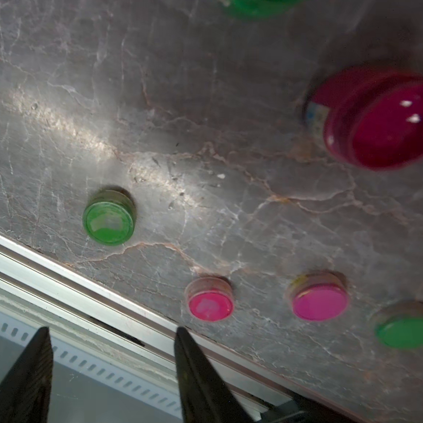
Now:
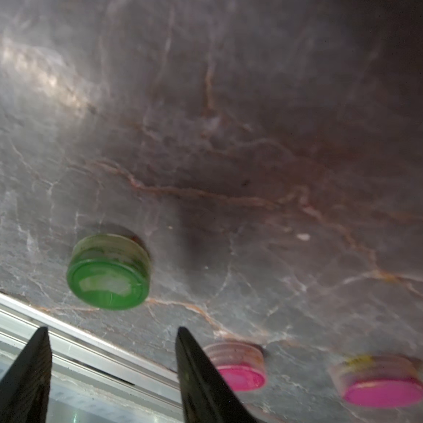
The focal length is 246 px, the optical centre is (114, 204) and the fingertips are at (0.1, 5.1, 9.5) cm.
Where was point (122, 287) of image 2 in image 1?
[117, 222]
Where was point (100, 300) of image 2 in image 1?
[104, 236]
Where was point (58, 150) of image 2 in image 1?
[74, 137]
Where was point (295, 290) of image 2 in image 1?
[231, 219]
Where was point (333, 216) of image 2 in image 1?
[232, 159]
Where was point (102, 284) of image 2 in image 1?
[104, 222]
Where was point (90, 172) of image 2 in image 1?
[93, 149]
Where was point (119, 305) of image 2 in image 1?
[117, 240]
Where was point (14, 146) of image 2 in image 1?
[51, 138]
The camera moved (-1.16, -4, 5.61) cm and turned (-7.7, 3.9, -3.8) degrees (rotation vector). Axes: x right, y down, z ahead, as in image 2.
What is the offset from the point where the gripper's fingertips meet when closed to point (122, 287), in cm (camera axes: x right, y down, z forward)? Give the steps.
Match in image 1: (117, 222)
Lens distortion: small
Without the rotation = (117, 222) rotated by (7.7, -3.9, 3.8) degrees = (100, 189)
Disparity in y = 189 - 287 = -98 px
Pixels from centre = 189 - 204 = -15 px
Depth = (focal length * move down - pixels from centre * move ahead) / disparity = (246 * (-4) - (-15) * 5.61) / (-98) = (-984 - (-84.15)) / (-98) = -899.85 / (-98) = 9.2 cm
Right of the camera ≈ 0.3 cm
Down from the camera ≈ 2.9 cm
Offset = (right, down, depth) - fingertips = (0.3, 2.9, 9.2) - (0.1, 5.1, 9.5) = (0.2, -2.2, -0.3) cm
Between the fingers? no
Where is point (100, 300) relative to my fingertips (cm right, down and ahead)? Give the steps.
Match in image 1: (104, 236)
Lens distortion: small
Without the rotation = (104, 236) rotated by (7.7, -3.9, 3.8) degrees = (86, 202)
Disparity in y = 202 - 300 = -98 px
Pixels from centre = 202 - 204 = -2 px
Depth = (focal length * move down - pixels from centre * move ahead) / disparity = (246 * (-4) - (-2) * 5.61) / (-98) = (-984 - (-11.22)) / (-98) = -972.78 / (-98) = 9.9 cm
Right of the camera ≈ -0.6 cm
Down from the camera ≈ 3.6 cm
Offset = (right, down, depth) - fingertips = (-0.6, 3.6, 9.9) - (0.1, 5.1, 9.5) = (-0.7, -1.5, 0.4) cm
Between the fingers? maybe
